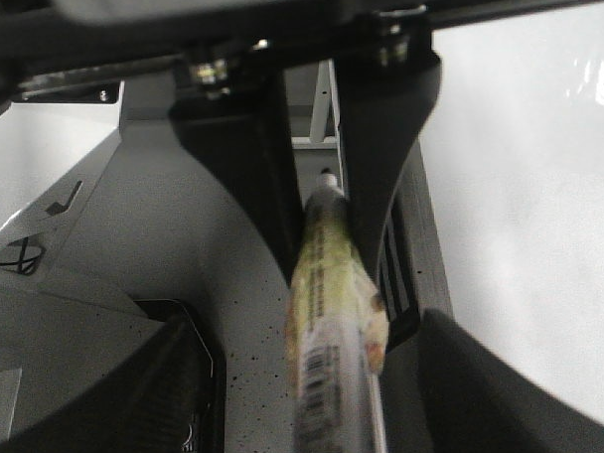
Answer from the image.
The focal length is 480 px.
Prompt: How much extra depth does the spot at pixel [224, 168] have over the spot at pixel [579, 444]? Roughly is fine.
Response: 5 cm

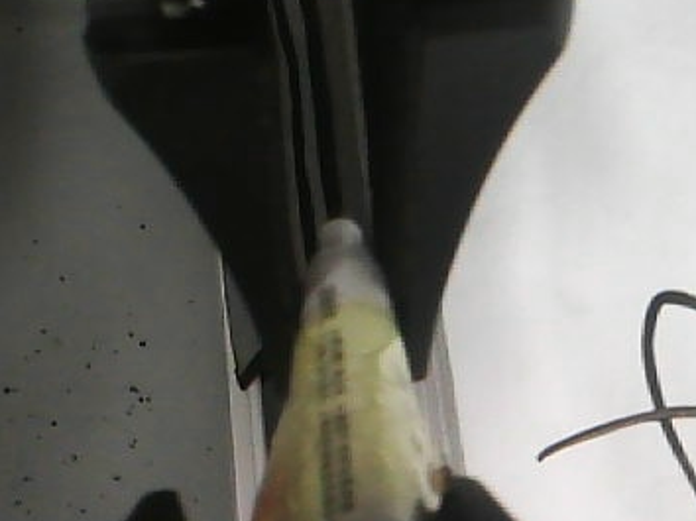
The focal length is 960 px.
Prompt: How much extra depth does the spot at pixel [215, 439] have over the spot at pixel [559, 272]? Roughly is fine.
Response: 78 cm

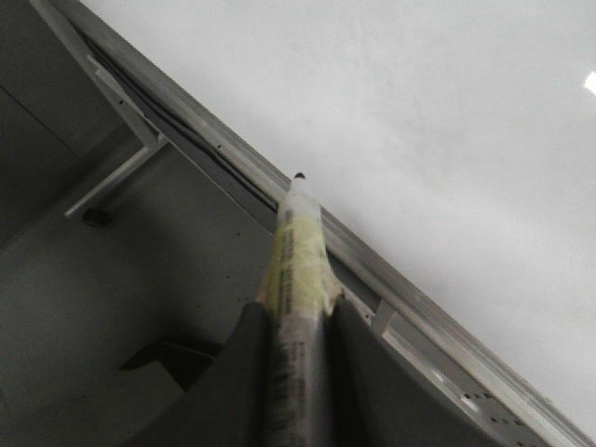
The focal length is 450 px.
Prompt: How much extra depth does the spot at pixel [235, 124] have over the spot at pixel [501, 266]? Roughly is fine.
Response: 8 cm

